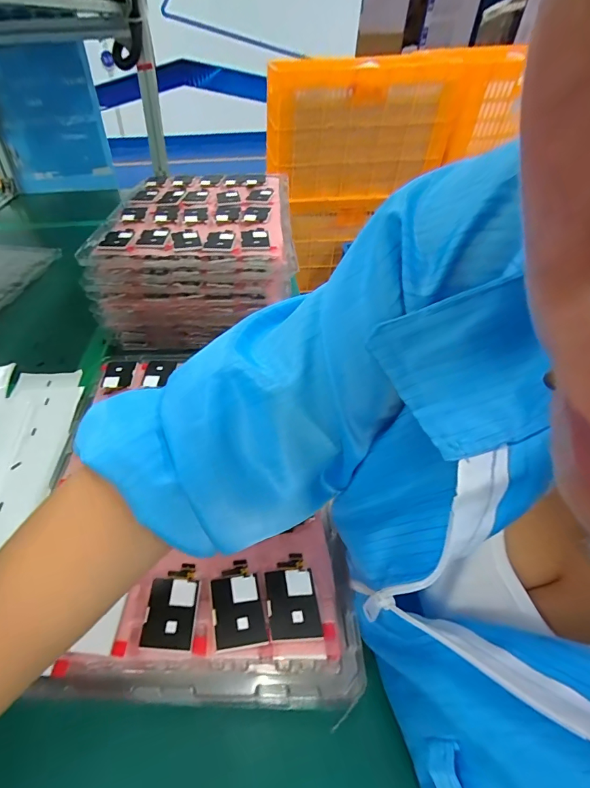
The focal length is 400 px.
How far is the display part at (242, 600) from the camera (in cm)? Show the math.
Edges: (234, 560), (248, 647)
Actual size ≈ 6.1 cm
Size in the image = sqrt((248 - 234)^2 + (647 - 560)^2) = 88 px
Distance from the camera = focal length * actual size / size in the image = 400 * 6.1 / 88 = 27.7 cm
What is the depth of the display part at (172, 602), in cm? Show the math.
Edges: (184, 563), (172, 651)
Actual size ≈ 6.2 cm
Size in the image = sqrt((184 - 172)^2 + (651 - 563)^2) = 89 px
Distance from the camera = focal length * actual size / size in the image = 400 * 6.2 / 89 = 27.9 cm
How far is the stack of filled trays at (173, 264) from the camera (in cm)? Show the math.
Edges: (77, 259), (296, 259)
Actual size ≈ 33.6 cm
Size in the image = 296 - 77 = 219 px
Distance from the camera = focal length * actual size / size in the image = 400 * 33.6 / 219 = 61.4 cm
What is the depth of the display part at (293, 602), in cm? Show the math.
Edges: (292, 554), (308, 639)
Actual size ≈ 6.1 cm
Size in the image = sqrt((308 - 292)^2 + (639 - 554)^2) = 86 px
Distance from the camera = focal length * actual size / size in the image = 400 * 6.1 / 86 = 28.4 cm
